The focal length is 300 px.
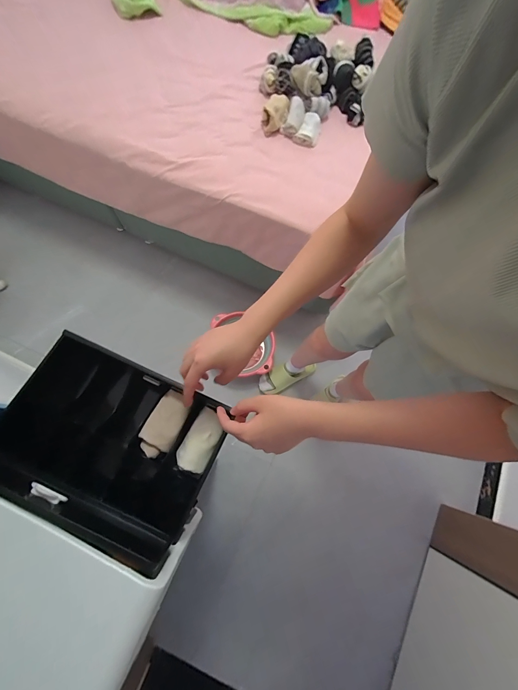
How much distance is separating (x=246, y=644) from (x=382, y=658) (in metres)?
0.483

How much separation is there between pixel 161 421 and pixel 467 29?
50.7 centimetres

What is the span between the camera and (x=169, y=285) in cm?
142.9

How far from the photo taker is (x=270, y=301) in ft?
1.303

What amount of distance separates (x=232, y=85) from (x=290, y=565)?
5.447 ft

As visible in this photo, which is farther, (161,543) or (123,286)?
(123,286)

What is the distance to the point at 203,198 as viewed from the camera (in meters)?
0.888

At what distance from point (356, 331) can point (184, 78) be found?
103.5 centimetres

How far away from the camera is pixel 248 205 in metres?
0.857

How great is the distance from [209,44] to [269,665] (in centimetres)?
214.3

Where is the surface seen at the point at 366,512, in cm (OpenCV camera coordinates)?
(41.0, 64.1, 113.5)

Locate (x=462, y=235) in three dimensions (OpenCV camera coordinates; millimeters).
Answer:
(166, -90, 242)

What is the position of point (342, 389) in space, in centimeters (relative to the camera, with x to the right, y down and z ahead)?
(32.0, 17.0, 114.3)

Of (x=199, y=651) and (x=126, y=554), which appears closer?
(x=126, y=554)

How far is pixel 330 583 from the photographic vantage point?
1.074 m

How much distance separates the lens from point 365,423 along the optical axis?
0.325 m

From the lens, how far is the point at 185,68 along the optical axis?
994mm

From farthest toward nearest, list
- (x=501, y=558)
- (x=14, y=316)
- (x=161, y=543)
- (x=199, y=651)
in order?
(x=14, y=316), (x=199, y=651), (x=501, y=558), (x=161, y=543)

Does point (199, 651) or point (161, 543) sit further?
point (199, 651)

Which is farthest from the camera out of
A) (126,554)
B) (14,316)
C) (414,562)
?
(14,316)

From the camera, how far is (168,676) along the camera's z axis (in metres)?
0.956

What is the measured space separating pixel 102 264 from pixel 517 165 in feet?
5.546

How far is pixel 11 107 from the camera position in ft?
3.024
